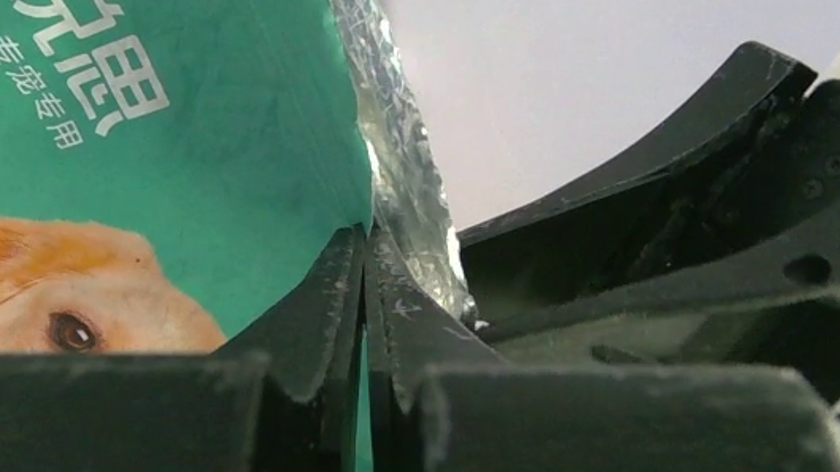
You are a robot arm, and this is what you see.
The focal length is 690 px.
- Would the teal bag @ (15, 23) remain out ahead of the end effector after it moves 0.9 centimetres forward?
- Yes
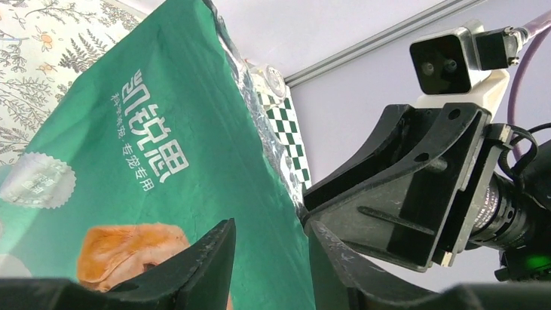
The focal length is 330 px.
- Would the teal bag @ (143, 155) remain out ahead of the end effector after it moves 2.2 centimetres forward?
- Yes
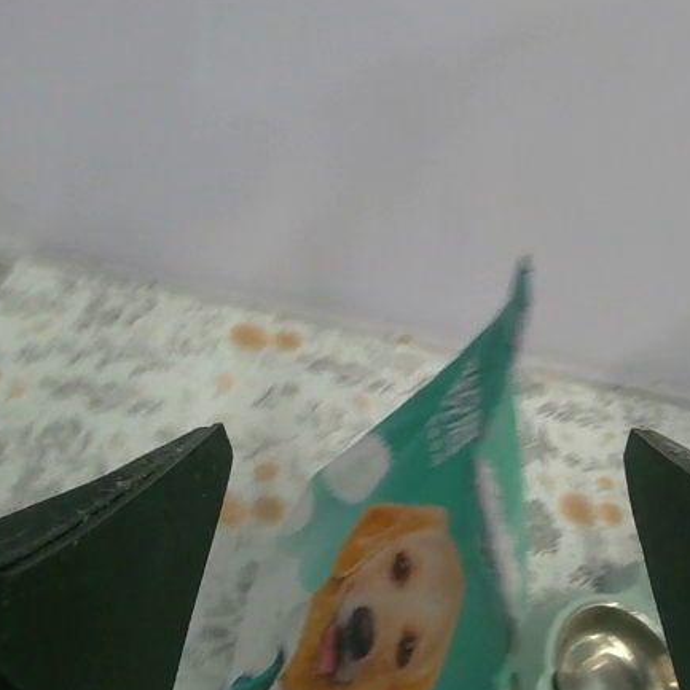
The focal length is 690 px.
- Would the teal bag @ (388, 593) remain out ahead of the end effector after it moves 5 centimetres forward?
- No
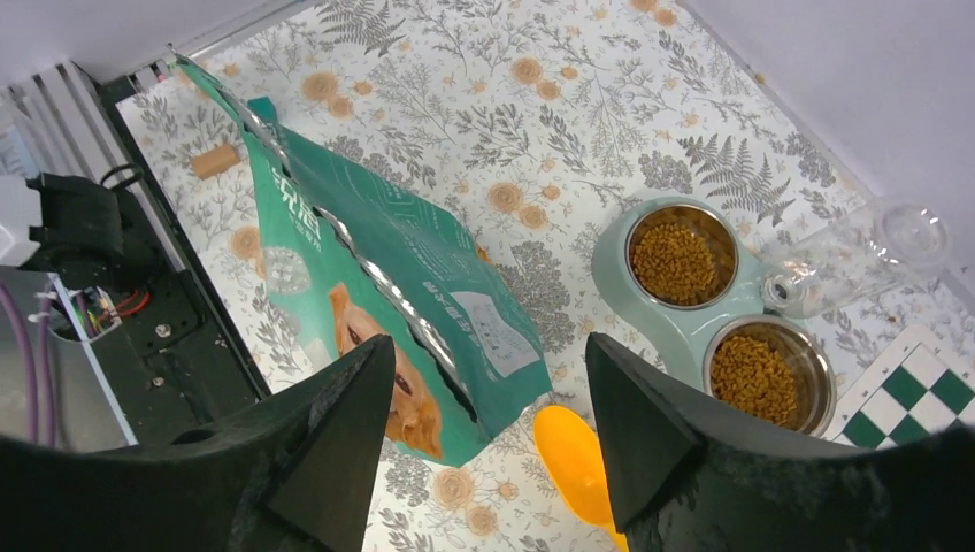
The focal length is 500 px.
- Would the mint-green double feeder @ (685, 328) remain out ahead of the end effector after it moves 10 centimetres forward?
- Yes
